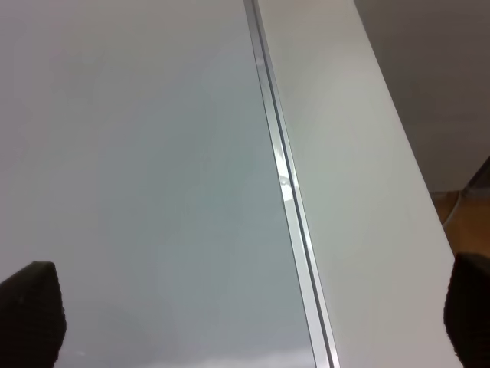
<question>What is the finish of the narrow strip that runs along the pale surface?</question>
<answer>The strip has a shiny, metallic finish with lines running along its length.</answer>
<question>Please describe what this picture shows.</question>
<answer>The picture shows a smooth, pale surface crossed by a shiny metallic strip, with two dark gripper fingertips at the lower left and right edges and a darker, brownish area at the right.</answer>
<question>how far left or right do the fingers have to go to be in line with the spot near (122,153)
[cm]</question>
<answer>left by 11.3</answer>
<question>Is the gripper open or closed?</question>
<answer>It is open.</answer>
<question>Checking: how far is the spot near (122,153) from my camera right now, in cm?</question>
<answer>45.5</answer>
